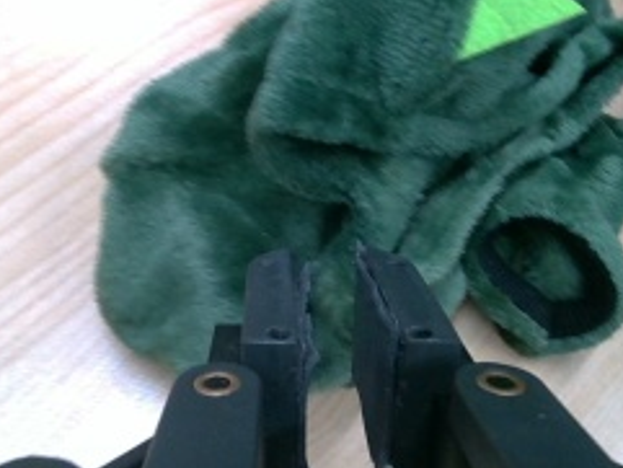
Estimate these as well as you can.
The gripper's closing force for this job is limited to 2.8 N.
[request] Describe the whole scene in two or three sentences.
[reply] A plush dark green fabric item lies bunched up on a pale wood-grain surface, with a round, dark-lined opening on its right side. A flat bright green piece is visible at the top. Two black gripper fingers reach in from the bottom of the view.
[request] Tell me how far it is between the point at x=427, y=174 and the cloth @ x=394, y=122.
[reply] approximately 0.021 meters
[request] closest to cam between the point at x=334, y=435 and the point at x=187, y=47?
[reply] the point at x=334, y=435
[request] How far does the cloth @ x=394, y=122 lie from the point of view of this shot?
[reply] approximately 0.129 meters
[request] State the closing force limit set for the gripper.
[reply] 2.8 N
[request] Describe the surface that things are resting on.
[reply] It is a light-coloured surface with a wood grain.
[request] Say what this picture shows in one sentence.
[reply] A crumpled, fuzzy dark green piece of fabric lies in front of the two black jaws of a gripper.
